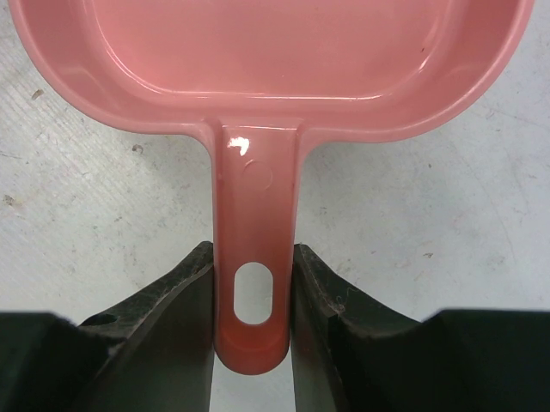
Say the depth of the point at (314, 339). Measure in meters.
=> Depth: 0.090 meters.
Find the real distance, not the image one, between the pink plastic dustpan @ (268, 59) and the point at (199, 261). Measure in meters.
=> 0.071 meters or so.
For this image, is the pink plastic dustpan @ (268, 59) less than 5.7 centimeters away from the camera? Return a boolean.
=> False
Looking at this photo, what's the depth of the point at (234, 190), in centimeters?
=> Maybe 11.2 centimeters.
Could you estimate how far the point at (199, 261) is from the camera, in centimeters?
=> Close to 11.7 centimeters.
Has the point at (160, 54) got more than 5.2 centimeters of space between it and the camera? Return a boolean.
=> True
